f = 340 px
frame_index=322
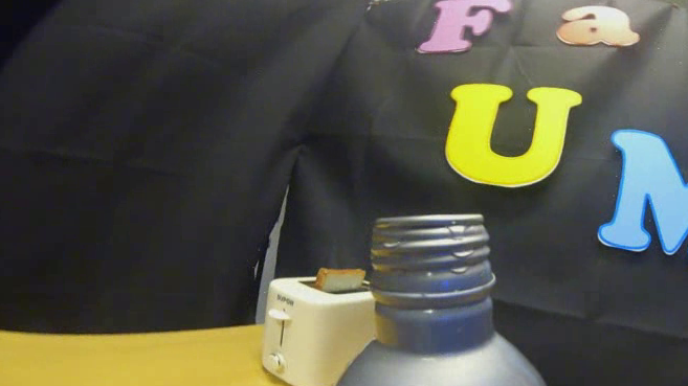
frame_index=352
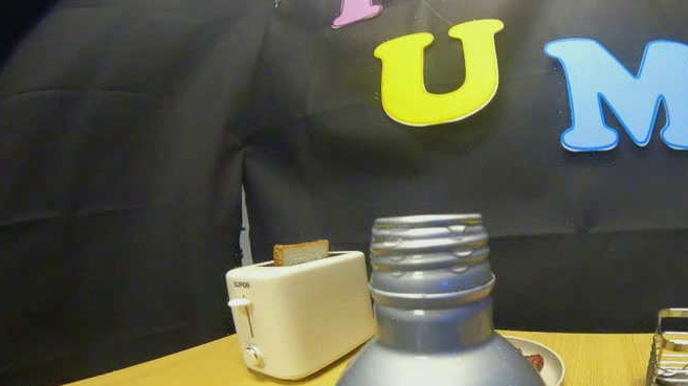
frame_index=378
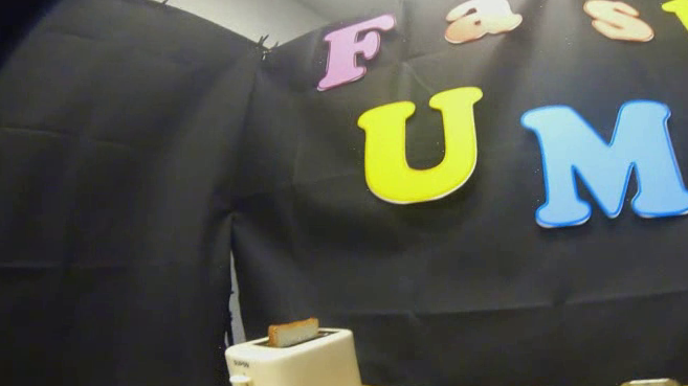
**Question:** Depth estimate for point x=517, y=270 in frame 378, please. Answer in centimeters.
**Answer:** Somewhere near 55.1 centimeters.

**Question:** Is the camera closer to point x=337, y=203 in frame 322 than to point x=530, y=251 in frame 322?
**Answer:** no

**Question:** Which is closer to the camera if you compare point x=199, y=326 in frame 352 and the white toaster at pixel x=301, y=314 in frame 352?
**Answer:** The white toaster at pixel x=301, y=314 in frame 352 is closest.

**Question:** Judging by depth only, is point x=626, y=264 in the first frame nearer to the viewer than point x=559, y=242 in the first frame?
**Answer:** yes

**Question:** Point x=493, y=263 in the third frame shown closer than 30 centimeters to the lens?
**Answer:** no

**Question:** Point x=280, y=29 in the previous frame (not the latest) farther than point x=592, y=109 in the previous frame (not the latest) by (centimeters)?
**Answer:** About 64.8 centimeters further away.

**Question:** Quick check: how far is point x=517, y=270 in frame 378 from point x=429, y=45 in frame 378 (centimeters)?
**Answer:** About 71.9 centimeters.

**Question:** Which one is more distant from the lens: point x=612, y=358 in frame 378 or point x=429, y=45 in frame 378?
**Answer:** point x=429, y=45 in frame 378

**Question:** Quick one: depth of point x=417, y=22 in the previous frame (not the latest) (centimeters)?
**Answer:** Its depth is about 76.0 centimeters.

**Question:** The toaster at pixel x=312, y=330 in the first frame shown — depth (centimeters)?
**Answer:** Roughly 43.0 centimeters.

